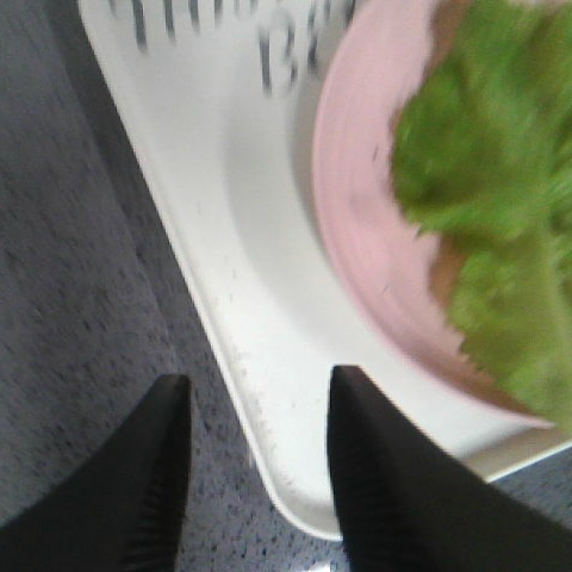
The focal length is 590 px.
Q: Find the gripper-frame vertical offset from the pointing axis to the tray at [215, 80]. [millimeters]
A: For the arm to point straight at the tray at [215, 80], its up/down shift in gripper coordinates is 51 millimeters up.
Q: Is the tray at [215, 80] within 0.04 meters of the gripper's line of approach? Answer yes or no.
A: No.
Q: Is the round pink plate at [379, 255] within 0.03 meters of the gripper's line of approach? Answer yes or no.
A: No.
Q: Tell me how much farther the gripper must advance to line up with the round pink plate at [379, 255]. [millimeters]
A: The round pink plate at [379, 255] is 122 millimeters ahead.
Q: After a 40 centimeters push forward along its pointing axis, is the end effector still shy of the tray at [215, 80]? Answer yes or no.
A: No.
